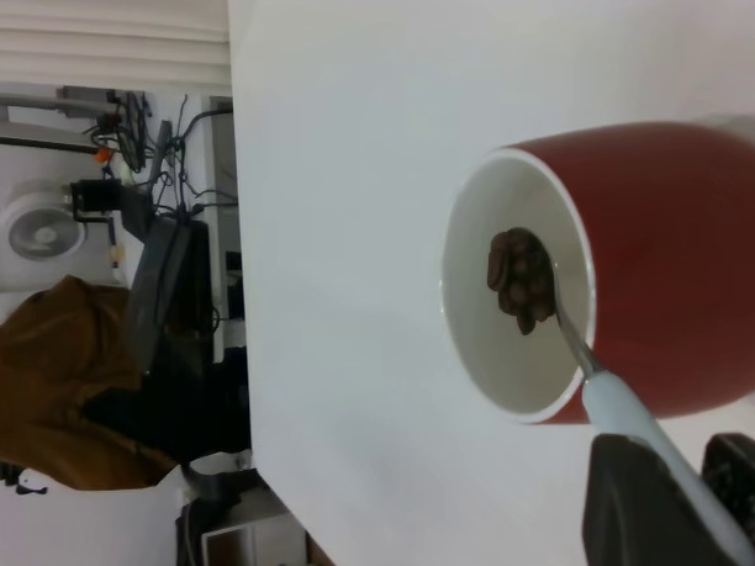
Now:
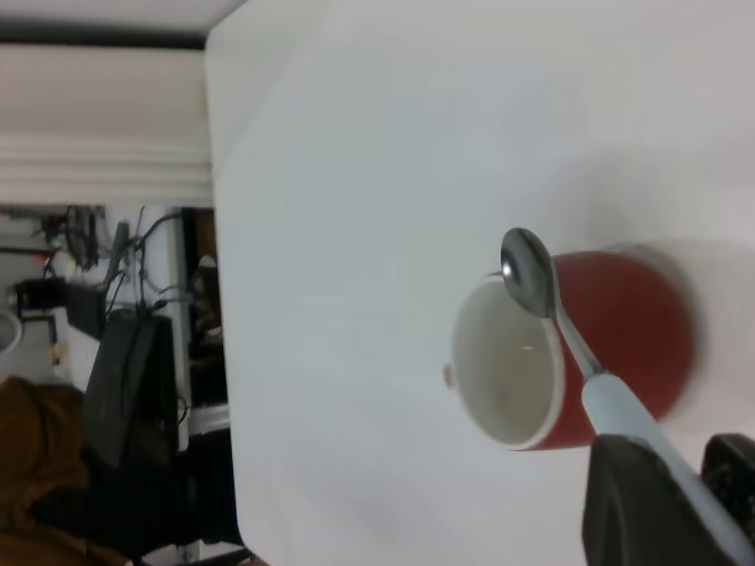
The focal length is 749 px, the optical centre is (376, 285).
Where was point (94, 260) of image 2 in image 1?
[142, 161]
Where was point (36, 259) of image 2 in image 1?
[95, 159]
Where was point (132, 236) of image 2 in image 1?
[174, 135]
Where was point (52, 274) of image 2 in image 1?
[110, 176]
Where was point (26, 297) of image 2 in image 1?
[81, 198]
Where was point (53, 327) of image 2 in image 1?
[112, 230]
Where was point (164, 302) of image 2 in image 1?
[202, 207]
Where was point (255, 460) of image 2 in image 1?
[268, 382]
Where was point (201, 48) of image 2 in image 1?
out of view
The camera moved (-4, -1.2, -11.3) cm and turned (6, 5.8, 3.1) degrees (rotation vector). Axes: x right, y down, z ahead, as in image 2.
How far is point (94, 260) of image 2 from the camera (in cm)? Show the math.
Match in image 1: (142, 161)
Lens distortion: small
Corrected for the turn = (142, 161) rotated by (-6, -5.8, -3.1) degrees = (54, 253)
Parallax in x = 54 - 94 = -40 px
Pixels from centre = 54 - 376 = -322 px
Depth = (focal length * move right - pixels from centre * move ahead) / parallax = (749 * (-4) - (-322) * (-11.3)) / (-40) = (-2996 - 3638.6) / (-40) = -6634.6 / (-40) = 165.9 cm
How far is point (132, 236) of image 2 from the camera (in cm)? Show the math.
Match in image 1: (174, 135)
Lens distortion: small
Corrected for the turn = (174, 135) rotated by (-6, -5.8, -3.1) degrees = (88, 225)
Parallax in x = 88 - 132 = -44 px
Pixels from centre = 88 - 376 = -288 px
Depth = (focal length * move right - pixels from centre * move ahead) / parallax = (749 * (-4) - (-288) * (-11.3)) / (-44) = (-2996 - 3254.4) / (-44) = -6250.4 / (-44) = 142.1 cm
